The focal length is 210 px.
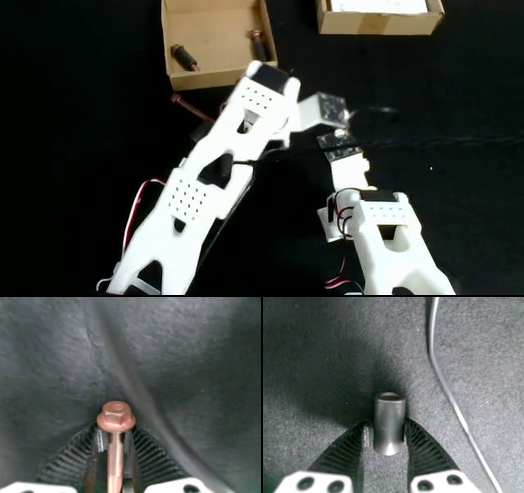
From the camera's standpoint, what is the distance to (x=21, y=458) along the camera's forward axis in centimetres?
13.3

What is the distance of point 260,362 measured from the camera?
11.0 centimetres

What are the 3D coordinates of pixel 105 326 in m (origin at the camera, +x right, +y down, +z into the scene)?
(-0.012, -0.032, 0.097)

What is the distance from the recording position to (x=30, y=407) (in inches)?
4.56

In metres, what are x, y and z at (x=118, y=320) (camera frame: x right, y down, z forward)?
(-0.005, -0.034, 0.095)

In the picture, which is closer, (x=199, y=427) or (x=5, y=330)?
(x=5, y=330)

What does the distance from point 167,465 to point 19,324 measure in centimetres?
9.1

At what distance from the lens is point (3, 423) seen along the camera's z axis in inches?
4.70

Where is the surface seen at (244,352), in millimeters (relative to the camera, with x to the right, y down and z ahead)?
(58, -22, 107)

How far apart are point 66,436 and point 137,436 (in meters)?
0.047

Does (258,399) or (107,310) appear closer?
(107,310)

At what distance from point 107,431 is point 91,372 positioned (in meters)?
0.033

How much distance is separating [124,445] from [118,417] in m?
0.021

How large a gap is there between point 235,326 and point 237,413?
0.053 m

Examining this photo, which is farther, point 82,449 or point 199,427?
point 199,427

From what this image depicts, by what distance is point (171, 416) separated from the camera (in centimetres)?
12.3

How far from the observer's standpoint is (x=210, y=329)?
0.100m

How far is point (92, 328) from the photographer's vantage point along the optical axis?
0.320 ft

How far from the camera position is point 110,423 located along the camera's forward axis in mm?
112

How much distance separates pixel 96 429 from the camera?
112 mm
